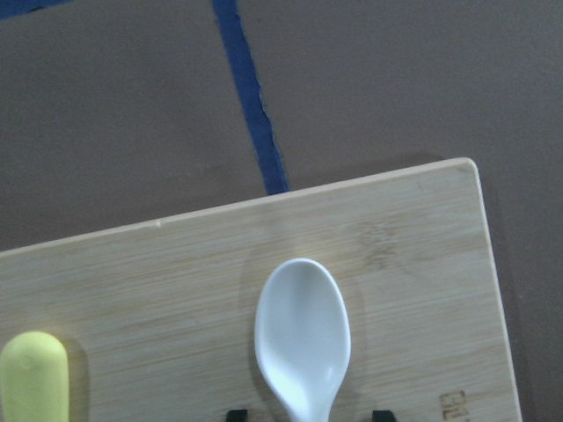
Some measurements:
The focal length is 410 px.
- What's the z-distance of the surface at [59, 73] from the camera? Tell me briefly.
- 160 millimeters, roughly.
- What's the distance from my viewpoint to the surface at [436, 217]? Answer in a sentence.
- I'd say 154 millimeters.
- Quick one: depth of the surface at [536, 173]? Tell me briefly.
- Roughly 169 millimeters.
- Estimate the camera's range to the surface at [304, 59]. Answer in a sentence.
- It's about 164 millimeters away.
